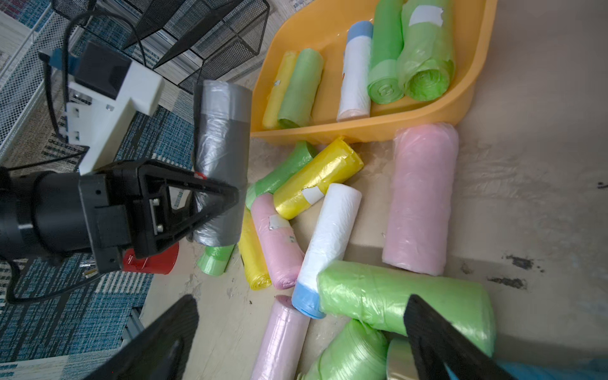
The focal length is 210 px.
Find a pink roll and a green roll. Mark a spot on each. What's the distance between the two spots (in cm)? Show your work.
Pink roll: pixel (414, 250), depth ≈ 18.9 cm
Green roll: pixel (364, 292), depth ≈ 19.7 cm
Gap across the image ≈ 5.7 cm
Depth gap = 19.7 - 18.9 = 0.8 cm
Straight-line distance = sqrt(gap across the image^2 + depth gap^2) = sqrt(5.7^2 + 0.8^2) = 5.8 cm
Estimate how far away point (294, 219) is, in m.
0.345
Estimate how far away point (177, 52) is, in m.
0.551
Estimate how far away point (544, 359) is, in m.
0.154
